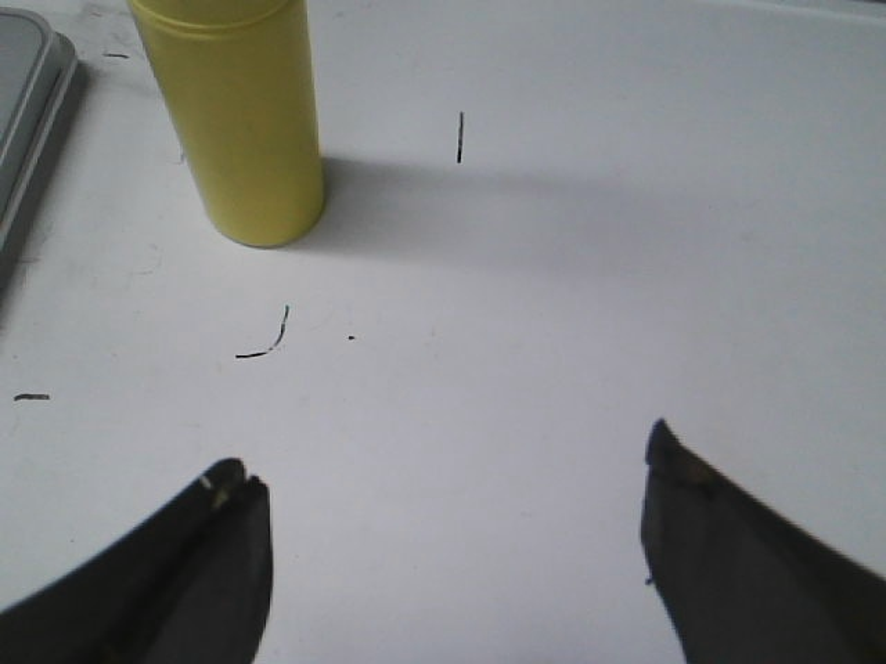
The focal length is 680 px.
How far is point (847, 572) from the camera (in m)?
0.075
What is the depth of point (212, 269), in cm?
35.5
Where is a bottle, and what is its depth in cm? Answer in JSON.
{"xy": [229, 58], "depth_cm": 24.9}
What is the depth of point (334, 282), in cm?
35.9
